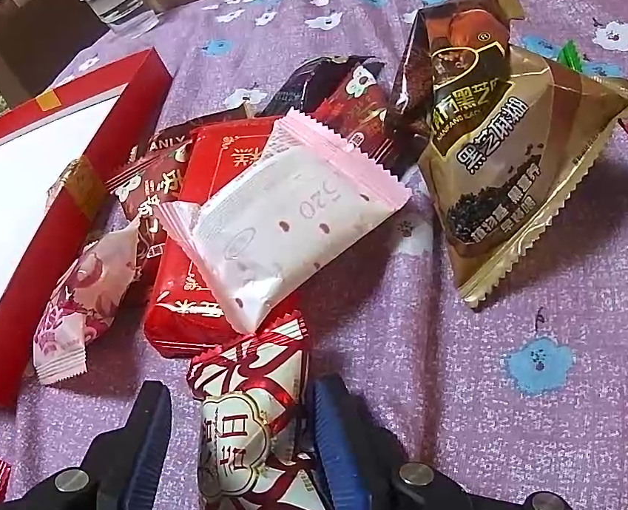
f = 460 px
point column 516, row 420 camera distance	10.6 centimetres.
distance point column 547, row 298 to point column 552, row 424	3.9 centimetres.
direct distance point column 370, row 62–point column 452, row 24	8.8 centimetres.
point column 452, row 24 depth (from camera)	13.3 centimetres.
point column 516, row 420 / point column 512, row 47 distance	10.8 centimetres.
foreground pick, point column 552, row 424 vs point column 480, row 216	Point column 552, row 424.
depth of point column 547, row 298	12.4 centimetres.
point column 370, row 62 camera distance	21.6 centimetres.
